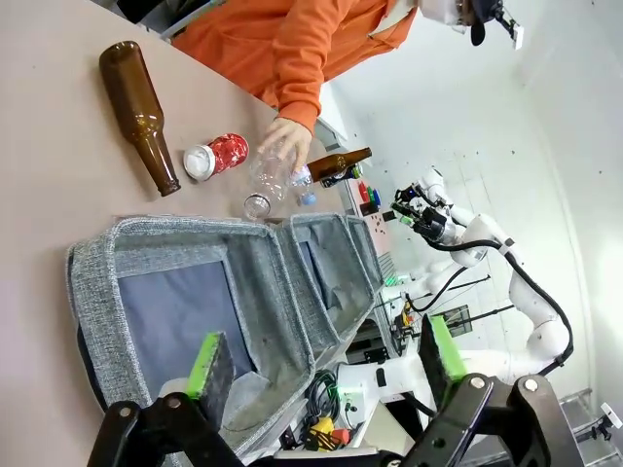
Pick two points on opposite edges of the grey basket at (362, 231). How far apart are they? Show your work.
True size ≈ 24.9 cm
Opposite edges: (353, 216), (382, 287)
Size in pixels = sqrt((382 - 353)^2 + (287 - 216)^2) = 77 px
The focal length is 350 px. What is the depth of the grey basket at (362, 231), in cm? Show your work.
Depth = focal length * true size / size in pixels = 350 * 24.9 / 77 = 113.2 cm
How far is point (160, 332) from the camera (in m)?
0.333
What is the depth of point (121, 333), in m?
0.219
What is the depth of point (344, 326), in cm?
64.6
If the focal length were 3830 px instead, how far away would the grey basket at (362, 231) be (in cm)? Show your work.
Depth = focal length * true size / size in pixels = 3830 * 24.9 / 77 = 1238.5 cm
